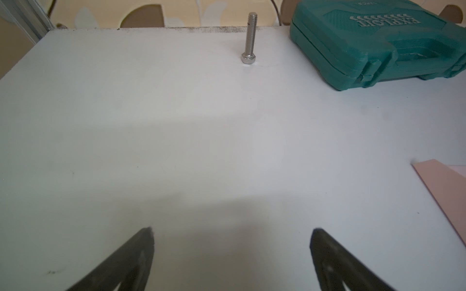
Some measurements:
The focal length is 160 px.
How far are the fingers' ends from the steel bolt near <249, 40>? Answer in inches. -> 10.1 inches
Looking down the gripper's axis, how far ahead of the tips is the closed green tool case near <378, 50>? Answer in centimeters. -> 17.5 centimeters
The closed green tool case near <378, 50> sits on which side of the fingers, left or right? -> Right
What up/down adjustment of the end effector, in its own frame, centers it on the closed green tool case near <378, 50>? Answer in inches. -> Up 3.7 inches
